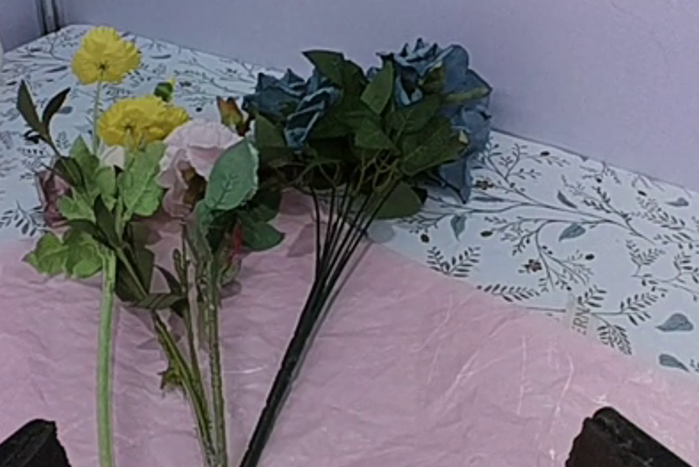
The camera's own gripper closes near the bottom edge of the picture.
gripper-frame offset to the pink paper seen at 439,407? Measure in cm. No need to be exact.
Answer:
7 centimetres to the right, 17 centimetres down, 15 centimetres forward
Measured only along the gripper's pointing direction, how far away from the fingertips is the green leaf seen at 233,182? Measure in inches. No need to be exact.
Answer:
Approximately 12 inches
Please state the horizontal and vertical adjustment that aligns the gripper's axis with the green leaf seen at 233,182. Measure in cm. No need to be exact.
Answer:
5 centimetres to the left, 11 centimetres down
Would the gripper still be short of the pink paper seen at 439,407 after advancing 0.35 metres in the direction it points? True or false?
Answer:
False
